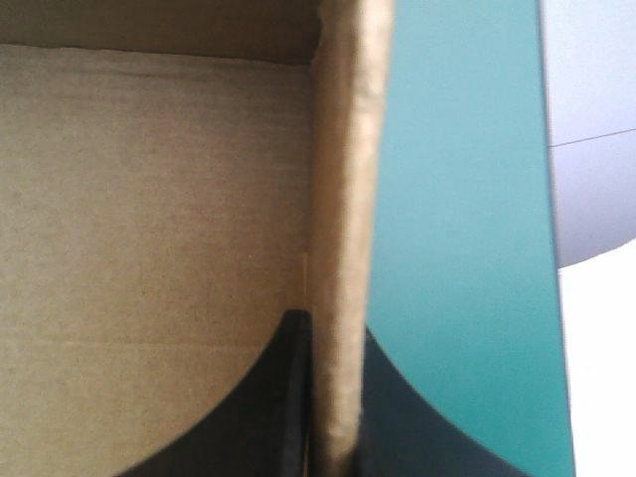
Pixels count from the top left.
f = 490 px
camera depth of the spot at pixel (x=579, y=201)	0.284 meters.
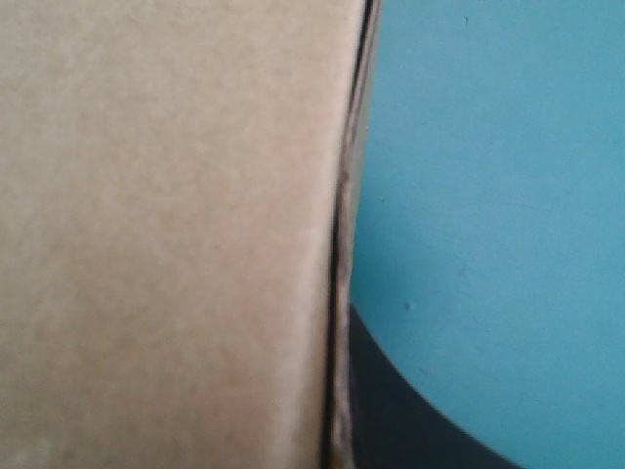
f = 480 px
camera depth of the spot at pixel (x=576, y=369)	0.271 meters.
